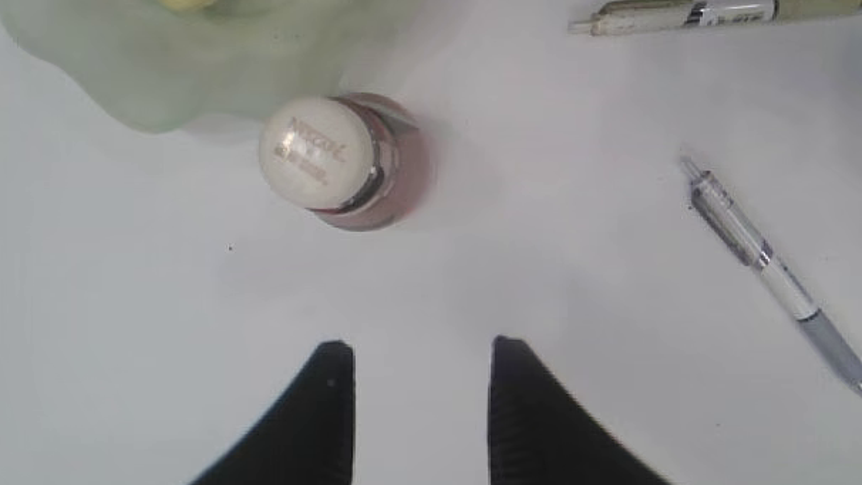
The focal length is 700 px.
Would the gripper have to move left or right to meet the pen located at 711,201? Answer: right
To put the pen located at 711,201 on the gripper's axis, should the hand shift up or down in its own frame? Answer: The gripper should go down.
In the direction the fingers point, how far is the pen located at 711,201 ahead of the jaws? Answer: The pen located at 711,201 is 21.7 cm ahead.
